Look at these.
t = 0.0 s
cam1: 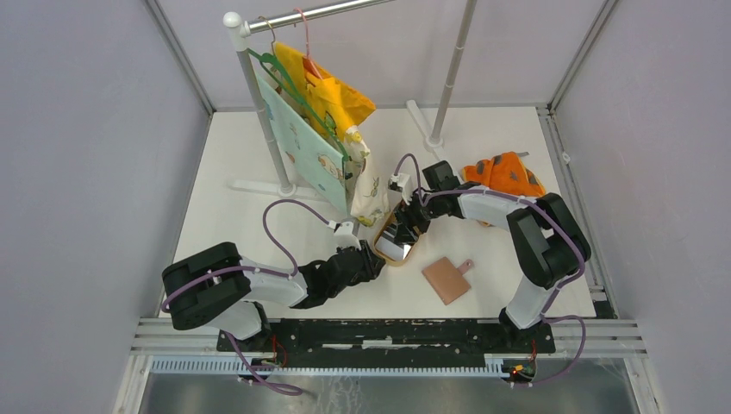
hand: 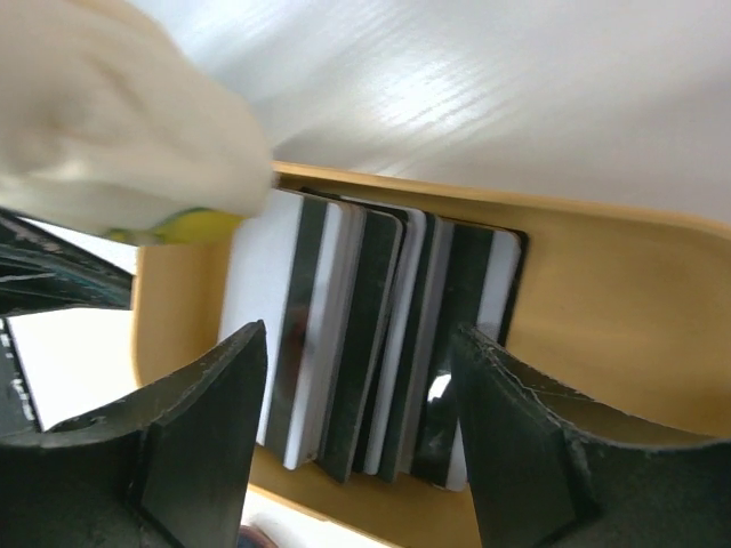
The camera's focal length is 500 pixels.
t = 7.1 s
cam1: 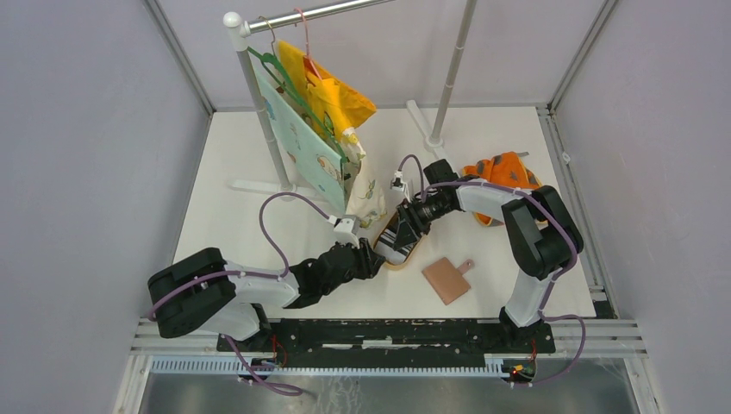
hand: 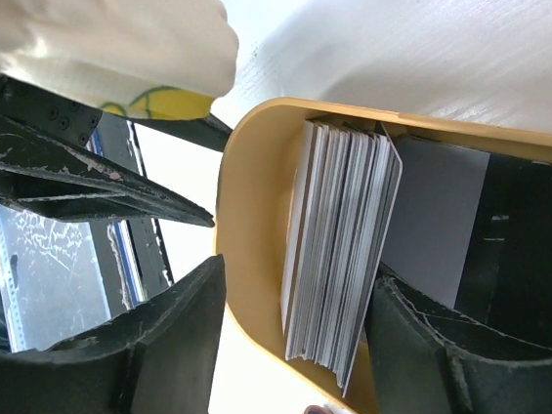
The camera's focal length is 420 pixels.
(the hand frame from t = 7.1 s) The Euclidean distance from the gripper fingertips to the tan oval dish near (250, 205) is 5.0 centimeters.
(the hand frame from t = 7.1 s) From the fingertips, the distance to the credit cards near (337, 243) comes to 2.1 centimeters.
